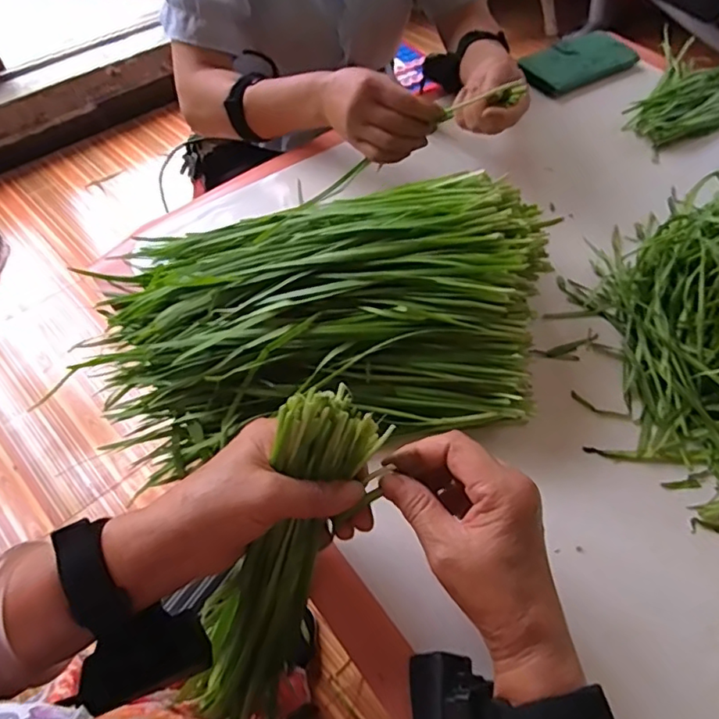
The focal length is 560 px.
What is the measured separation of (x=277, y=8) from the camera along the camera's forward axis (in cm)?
72.7

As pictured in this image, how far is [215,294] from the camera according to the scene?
17.73 inches

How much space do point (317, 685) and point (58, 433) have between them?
78.9 cm

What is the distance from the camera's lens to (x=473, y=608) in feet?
0.949

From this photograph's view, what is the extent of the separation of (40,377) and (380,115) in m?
1.160

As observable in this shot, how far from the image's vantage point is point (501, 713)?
27.9 cm

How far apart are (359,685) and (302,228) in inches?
32.89

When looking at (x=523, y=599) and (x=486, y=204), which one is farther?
(x=486, y=204)

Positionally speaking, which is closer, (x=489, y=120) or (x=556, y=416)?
(x=556, y=416)

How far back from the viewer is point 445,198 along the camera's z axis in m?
0.445

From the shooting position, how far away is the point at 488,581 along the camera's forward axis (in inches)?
11.21

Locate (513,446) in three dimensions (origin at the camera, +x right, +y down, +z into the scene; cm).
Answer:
(11.8, 6.7, 43.0)

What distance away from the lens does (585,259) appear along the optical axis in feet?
1.783

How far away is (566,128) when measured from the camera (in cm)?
68.4

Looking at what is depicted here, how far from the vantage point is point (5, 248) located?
157.8 centimetres

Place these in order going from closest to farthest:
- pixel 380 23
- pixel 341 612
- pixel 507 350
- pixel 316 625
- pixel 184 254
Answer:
pixel 341 612
pixel 507 350
pixel 184 254
pixel 380 23
pixel 316 625

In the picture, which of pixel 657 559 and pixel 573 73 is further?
pixel 573 73

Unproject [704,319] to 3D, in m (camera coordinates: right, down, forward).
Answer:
(0.277, -0.032, 0.451)

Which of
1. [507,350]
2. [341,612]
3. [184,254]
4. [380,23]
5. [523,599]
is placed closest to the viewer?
[523,599]

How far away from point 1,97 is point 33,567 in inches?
79.40

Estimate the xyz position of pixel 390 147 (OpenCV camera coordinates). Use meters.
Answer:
(0.030, -0.206, 0.546)

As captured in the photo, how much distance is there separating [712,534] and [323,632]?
0.801 metres

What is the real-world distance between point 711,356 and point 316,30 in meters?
0.641
